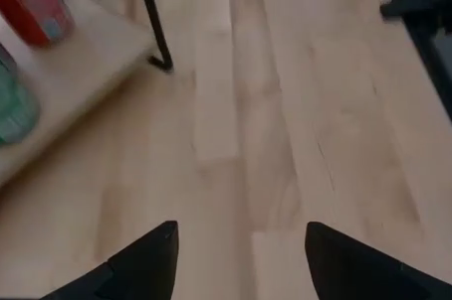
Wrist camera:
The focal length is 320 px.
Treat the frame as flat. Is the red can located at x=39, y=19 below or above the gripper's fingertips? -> The red can located at x=39, y=19 appears above the gripper's fingertips in the frame.
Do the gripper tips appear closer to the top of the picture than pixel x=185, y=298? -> Yes.
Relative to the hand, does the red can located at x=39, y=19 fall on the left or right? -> For the red can located at x=39, y=19, it's left.
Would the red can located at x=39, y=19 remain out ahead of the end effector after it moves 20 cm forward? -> Yes
